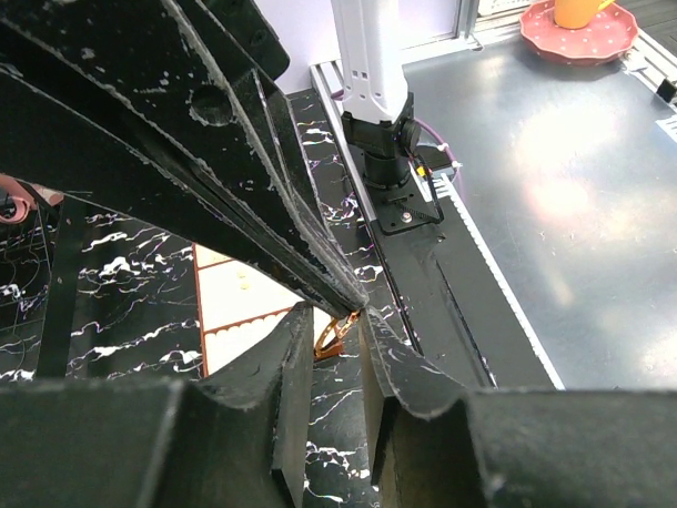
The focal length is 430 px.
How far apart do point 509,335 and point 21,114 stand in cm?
49.3

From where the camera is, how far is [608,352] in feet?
1.52

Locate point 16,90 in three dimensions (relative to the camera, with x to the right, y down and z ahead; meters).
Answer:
(-0.053, -0.027, 0.072)

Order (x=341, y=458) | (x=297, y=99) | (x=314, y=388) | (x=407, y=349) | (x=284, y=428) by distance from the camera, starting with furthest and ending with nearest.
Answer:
(x=297, y=99), (x=314, y=388), (x=341, y=458), (x=407, y=349), (x=284, y=428)

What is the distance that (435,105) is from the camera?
0.72m

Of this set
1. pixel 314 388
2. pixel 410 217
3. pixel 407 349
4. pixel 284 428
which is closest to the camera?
pixel 284 428

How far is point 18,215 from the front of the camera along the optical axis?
2.018 ft

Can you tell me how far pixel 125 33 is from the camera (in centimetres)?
7.3

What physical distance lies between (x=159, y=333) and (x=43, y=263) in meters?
0.23

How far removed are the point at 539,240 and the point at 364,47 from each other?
1.077 ft

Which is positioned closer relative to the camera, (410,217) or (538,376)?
(538,376)

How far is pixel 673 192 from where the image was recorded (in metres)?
0.57

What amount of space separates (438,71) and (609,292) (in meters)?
0.48

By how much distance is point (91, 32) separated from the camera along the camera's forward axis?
0.07 meters

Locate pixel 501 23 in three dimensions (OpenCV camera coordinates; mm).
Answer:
(313, -444, 829)

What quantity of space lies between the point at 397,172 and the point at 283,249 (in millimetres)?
489

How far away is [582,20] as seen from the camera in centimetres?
76.8

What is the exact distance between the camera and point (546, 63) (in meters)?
0.75

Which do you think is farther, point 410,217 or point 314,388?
point 410,217

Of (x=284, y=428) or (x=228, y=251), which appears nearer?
(x=284, y=428)

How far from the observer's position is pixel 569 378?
0.45 metres

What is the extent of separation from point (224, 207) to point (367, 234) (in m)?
0.48

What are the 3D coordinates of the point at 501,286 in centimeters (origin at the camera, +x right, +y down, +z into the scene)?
(19.7, 4.0, 52.1)
